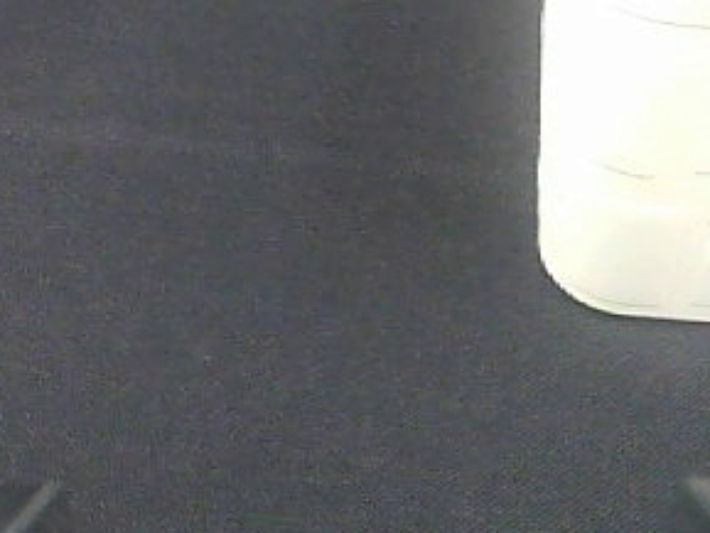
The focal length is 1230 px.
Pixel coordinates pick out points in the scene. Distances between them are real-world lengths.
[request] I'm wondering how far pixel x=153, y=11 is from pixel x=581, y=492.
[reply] I'd say 29.2cm.
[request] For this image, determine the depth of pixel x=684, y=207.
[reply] That's 38.6cm.
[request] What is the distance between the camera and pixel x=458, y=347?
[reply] Maybe 43.9cm.
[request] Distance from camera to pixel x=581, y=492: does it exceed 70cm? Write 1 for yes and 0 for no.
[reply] 0
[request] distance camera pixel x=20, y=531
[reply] Somewhere near 10.4cm.
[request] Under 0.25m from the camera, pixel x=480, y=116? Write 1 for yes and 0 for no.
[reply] 0
